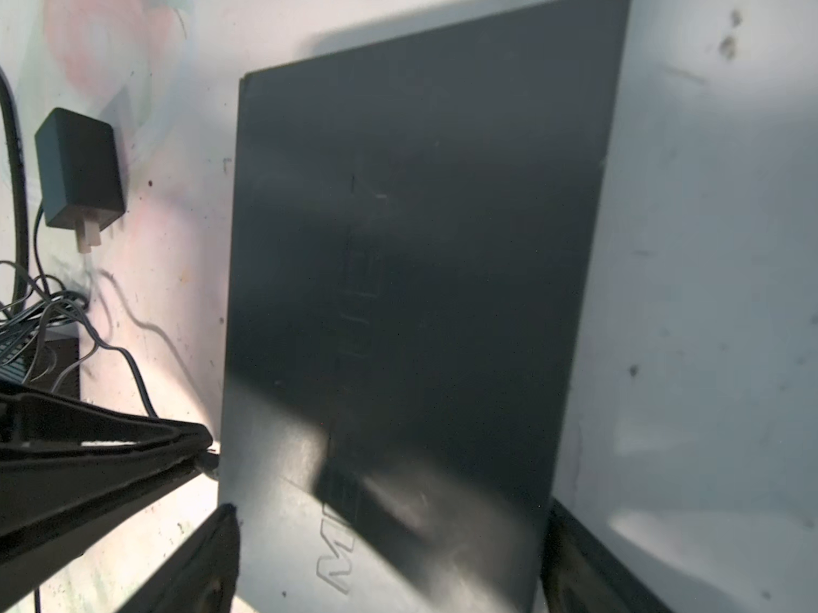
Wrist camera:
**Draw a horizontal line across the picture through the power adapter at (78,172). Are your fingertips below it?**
yes

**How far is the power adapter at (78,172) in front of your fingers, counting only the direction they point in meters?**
0.138 m

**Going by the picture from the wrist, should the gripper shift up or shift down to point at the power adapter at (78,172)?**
up

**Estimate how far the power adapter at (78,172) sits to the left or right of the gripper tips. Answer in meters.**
left: 0.153 m

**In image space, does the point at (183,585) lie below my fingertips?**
yes

